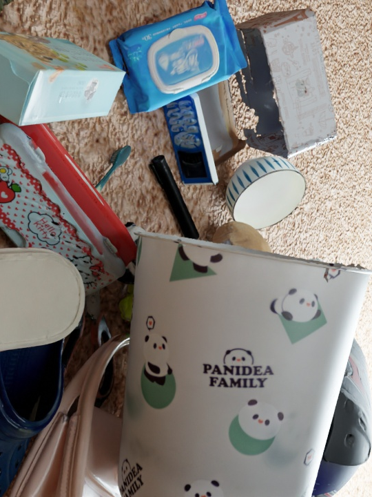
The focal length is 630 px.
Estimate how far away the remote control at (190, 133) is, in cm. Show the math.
Edge pixels: (180, 98), (201, 184)
Physical span across the view ≈ 11.4 cm
Apparent span = √((201 - 180)² + (184 - 98)²) = 89 px
Depth = focal length × physical span / apparent span = 630 × 11.4 / 89 = 80.7 cm
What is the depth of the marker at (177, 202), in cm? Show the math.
Edge pixels: (154, 157), (193, 238)
Physical span across the view ≈ 11.8 cm
Apparent span = √((193 - 154)² + (238 - 157)²) = 90 px
Depth = focal length × physical span / apparent span = 630 × 11.8 / 90 = 82.6 cm
